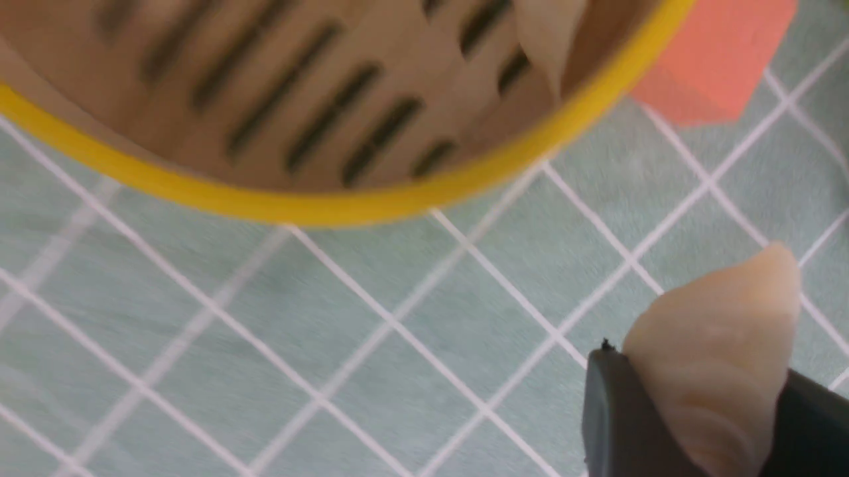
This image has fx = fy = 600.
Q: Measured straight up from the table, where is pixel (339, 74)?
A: 1.2 inches
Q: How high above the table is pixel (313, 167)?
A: 1.1 inches
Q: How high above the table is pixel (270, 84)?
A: 1.1 inches
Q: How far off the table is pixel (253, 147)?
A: 1.1 inches
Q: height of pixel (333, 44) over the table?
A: 1.2 inches
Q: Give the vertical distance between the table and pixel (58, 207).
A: 0.0 inches
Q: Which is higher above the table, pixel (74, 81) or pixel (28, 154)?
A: pixel (74, 81)
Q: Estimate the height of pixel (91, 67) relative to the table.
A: 1.0 inches
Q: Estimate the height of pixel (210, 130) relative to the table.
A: 1.0 inches
